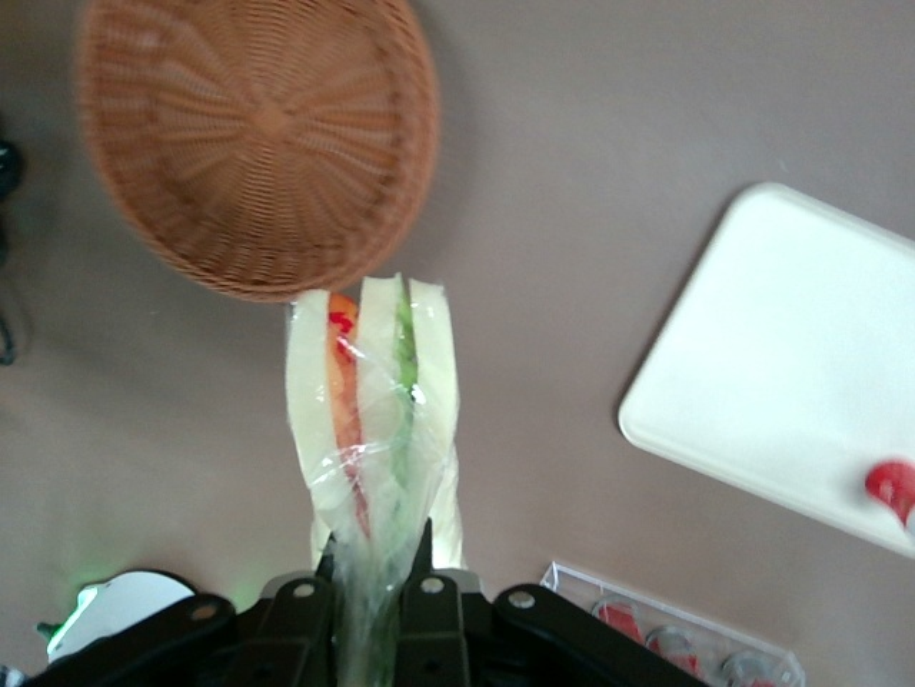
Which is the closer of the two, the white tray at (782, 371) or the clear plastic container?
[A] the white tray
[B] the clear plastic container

A

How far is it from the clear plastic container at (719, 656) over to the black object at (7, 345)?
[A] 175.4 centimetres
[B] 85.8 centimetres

B

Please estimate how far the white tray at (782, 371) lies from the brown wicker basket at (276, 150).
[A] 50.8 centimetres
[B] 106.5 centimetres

A

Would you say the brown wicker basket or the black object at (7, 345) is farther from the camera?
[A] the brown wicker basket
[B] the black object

B

